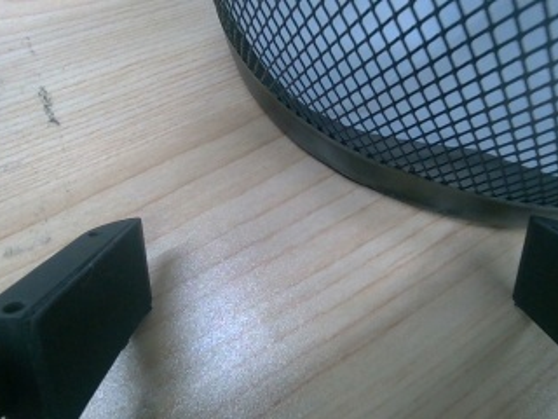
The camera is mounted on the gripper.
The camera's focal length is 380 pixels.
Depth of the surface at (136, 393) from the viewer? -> About 121 mm
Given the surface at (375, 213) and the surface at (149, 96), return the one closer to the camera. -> The surface at (375, 213)
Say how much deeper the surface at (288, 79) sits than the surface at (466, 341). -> About 28 mm
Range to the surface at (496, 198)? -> About 135 mm
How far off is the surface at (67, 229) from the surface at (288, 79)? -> About 105 mm
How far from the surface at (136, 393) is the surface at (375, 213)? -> About 106 mm
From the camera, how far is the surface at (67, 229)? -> About 144 mm
